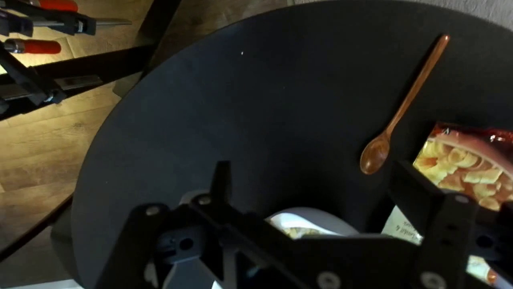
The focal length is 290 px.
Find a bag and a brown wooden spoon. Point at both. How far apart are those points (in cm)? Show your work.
Bag: at (467, 162), depth: about 44.7 cm
Brown wooden spoon: at (406, 102), depth: about 44.7 cm
Difference in the image plane: about 13.0 cm
Depth difference = 44.7 - 44.7 = 0.0 cm
Straight-line distance = sqrt(difference in the image plane^2 + depth difference^2) = sqrt(13.0^2 + 0.0^2) = 13.0 cm
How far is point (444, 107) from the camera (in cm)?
45.4
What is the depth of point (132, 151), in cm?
51.5
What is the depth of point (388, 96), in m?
0.455
